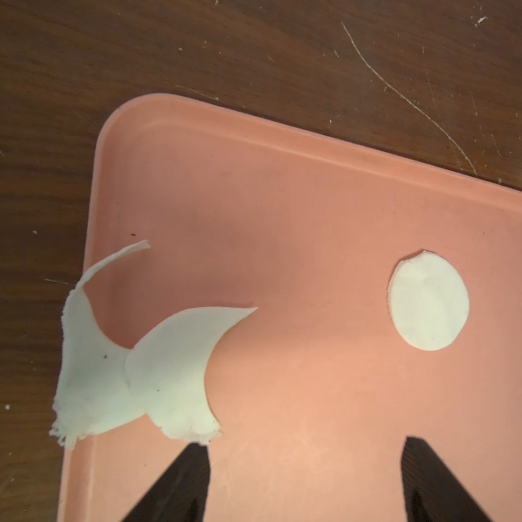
1. Estimate how far the pink tray at x=325, y=190 sits to the left or right of the gripper tips. Report lengths in mm. Positive means right.
+23
2. What's the along-axis gap between the gripper tips and the dumpling wrapper at x=429, y=303? Report lengths in mm.
120
3. The gripper needs to line up with the dumpling wrapper at x=429, y=303; what side-to-side move does that take? Report lengths in mm. Use signs: + is right.
+101
